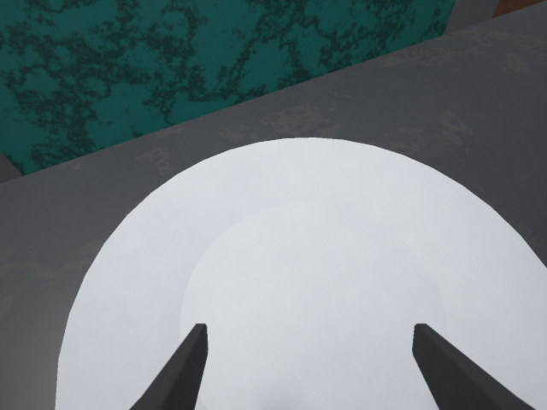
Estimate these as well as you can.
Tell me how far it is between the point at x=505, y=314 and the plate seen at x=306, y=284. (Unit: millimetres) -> About 86 mm apart.
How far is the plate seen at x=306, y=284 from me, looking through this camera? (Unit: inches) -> The plate seen at x=306, y=284 sits about 6.3 in away.
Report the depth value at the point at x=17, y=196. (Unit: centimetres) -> It's roughly 21.1 cm from the lens.
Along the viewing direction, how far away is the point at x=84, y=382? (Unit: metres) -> 0.126 m from the camera.
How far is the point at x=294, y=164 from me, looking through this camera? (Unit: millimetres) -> I'd estimate 202 mm.
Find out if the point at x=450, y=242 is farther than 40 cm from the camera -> no
